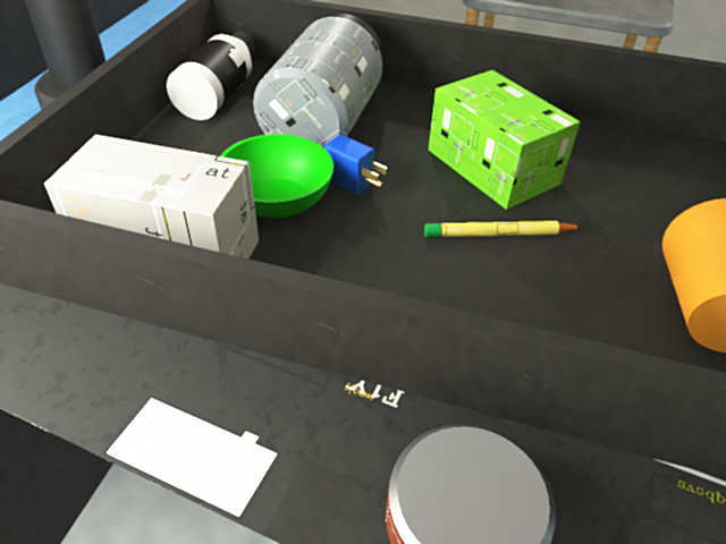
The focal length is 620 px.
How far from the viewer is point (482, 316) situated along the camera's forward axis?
1.140ft

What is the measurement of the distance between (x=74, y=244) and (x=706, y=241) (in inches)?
16.24

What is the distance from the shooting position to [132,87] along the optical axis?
1.885ft

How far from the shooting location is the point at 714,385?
31.9 centimetres

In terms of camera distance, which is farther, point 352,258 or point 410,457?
point 352,258

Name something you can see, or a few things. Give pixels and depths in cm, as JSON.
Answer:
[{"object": "bottle", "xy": [211, 75], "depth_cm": 59.2}, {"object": "plug", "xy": [353, 164], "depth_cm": 51.8}, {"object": "box", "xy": [501, 137], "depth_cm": 50.1}]

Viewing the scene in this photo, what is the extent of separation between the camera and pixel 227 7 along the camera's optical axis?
681mm

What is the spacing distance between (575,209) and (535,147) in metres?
0.073

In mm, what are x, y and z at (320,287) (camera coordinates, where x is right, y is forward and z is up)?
(-25, 360, -9)

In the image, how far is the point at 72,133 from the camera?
0.510 m

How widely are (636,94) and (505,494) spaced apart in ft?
1.515

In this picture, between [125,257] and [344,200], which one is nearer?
[125,257]

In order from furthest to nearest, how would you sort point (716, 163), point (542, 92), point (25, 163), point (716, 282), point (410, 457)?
point (542, 92) → point (716, 163) → point (25, 163) → point (716, 282) → point (410, 457)

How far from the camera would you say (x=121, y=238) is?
385 millimetres

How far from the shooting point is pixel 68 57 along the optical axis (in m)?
0.566

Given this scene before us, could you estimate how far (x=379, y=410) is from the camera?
15.32 inches

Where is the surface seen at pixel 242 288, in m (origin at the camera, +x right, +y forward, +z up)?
(-0.073, 0.376, -0.010)

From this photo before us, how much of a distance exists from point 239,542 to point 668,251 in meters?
0.774
